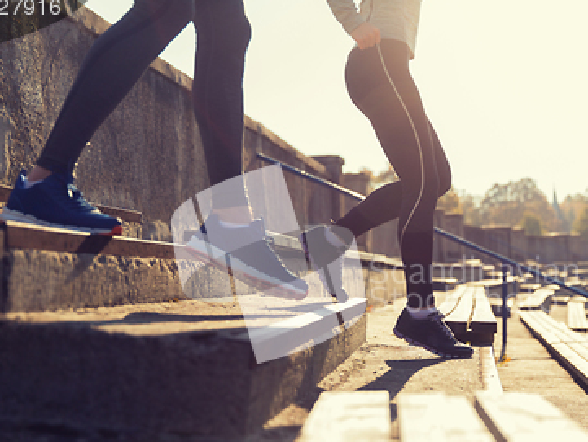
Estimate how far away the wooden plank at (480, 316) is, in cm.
307.2
